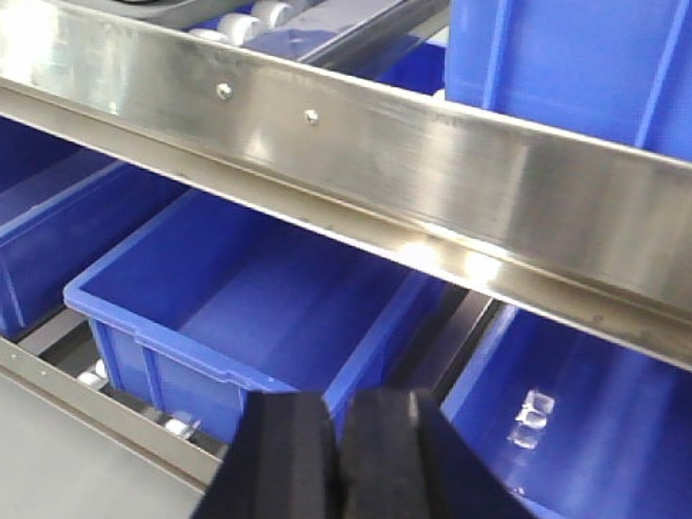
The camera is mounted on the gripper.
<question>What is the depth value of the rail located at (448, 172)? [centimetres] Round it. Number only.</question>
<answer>36</answer>
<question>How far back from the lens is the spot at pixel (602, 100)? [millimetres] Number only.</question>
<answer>318</answer>
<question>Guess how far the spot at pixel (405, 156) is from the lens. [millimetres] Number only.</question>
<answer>365</answer>
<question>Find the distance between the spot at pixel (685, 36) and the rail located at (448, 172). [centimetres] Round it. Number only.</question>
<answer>12</answer>
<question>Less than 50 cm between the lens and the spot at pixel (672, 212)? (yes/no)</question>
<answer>Yes.</answer>
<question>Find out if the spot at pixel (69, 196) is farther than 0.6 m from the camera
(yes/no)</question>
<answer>Yes.</answer>
